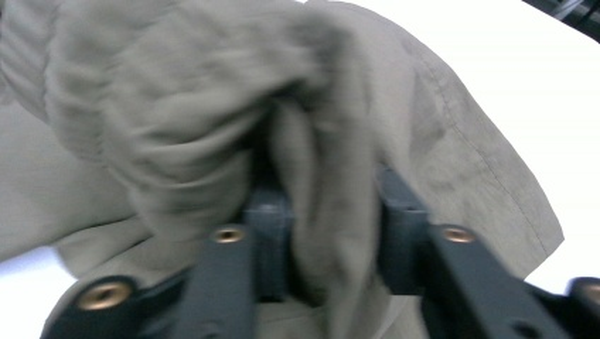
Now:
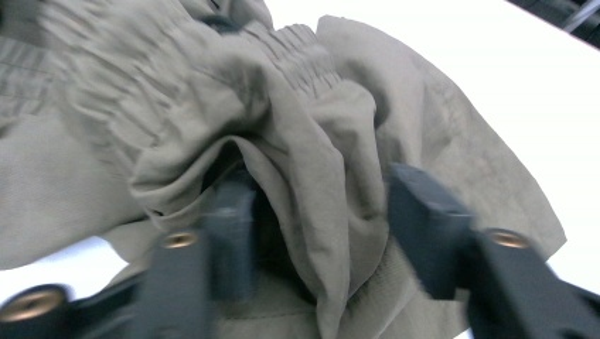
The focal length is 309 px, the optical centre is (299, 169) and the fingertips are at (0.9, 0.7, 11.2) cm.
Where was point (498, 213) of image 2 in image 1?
[494, 212]
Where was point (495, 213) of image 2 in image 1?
[491, 212]
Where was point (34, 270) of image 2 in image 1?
out of view
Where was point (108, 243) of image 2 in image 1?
[55, 253]
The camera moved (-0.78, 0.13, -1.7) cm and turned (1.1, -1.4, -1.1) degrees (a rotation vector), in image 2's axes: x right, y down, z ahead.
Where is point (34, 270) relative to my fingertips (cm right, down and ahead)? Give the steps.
Match in image 1: out of view, so can't triangulate
Depth by eye ~ 13.8 cm
Right of the camera ~ -12.0 cm
Down from the camera ~ 4.6 cm
From the fingertips = (right, down, depth) - fingertips = (-12.0, 4.6, 13.8) - (0.9, 0.7, 11.2) = (-12.9, 3.9, 2.6) cm
Would the fingertips close on that exact spot? no
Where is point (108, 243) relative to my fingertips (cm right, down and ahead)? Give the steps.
Match in image 1: (55, 253)
Lens distortion: small
With the camera's turn undone = (55, 253) rotated by (-1.1, 1.4, 1.1) degrees = (64, 253)
Shift in x = 64 - 108 = -44 px
Pixels from centre = 64 - 299 = -235 px
Depth = (focal length * move right - pixels from centre * move ahead) / shift = (309 * (-0.78) - (-235) * (-1.7)) / (-44) = (-241.02 - 399.5) / (-44) = -640.52 / (-44) = 14.6 cm
Right of the camera = (x - centre x) * depth / focal length = (108 - 299) * 14.6 / 309 = -9.0 cm
Down from the camera = (y - centre y) * depth / focal length = (243 - 169) * 14.6 / 309 = 3.5 cm
From the fingertips = (right, down, depth) - fingertips = (-9.0, 3.5, 14.6) - (0.9, 0.7, 11.2) = (-9.9, 2.8, 3.4) cm
Would the fingertips close on that exact spot? no
